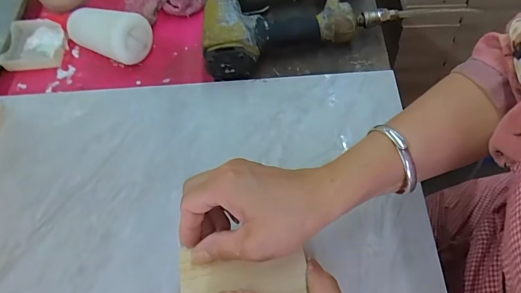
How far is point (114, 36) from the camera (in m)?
0.448
